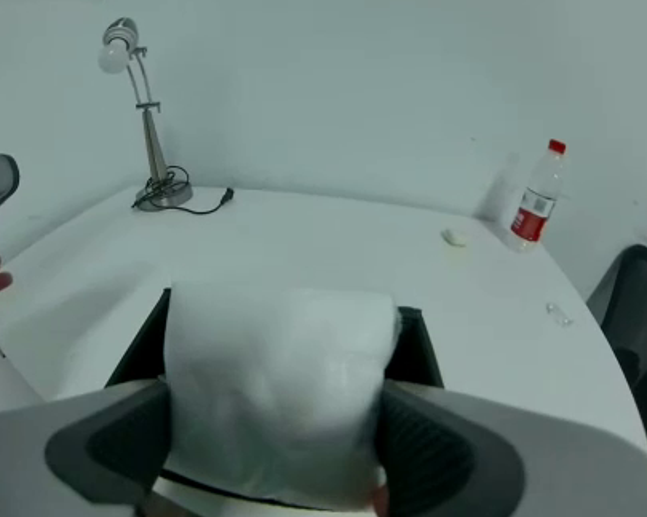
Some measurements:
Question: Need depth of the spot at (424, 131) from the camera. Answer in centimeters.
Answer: Maybe 48.8 centimeters.

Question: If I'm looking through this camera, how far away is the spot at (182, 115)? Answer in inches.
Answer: It's 20.9 inches away.

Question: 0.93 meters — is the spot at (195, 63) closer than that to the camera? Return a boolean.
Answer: true

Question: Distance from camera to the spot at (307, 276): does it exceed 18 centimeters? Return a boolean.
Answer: true

